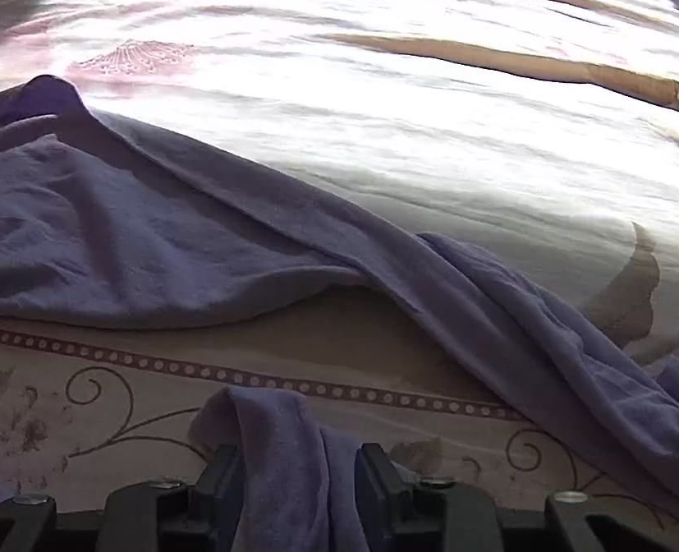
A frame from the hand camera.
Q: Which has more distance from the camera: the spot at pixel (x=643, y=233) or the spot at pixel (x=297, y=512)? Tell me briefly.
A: I'd go with the spot at pixel (x=643, y=233).
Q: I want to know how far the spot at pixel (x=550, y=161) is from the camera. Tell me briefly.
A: About 320 mm from the camera.
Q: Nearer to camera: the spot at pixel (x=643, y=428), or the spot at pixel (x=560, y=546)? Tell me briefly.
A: The closer one is the spot at pixel (x=560, y=546).
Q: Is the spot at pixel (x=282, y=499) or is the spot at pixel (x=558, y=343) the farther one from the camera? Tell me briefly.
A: The spot at pixel (x=558, y=343), it's more distant.
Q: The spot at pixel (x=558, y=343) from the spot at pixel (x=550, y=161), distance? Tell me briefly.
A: About 147 mm, straight-line.
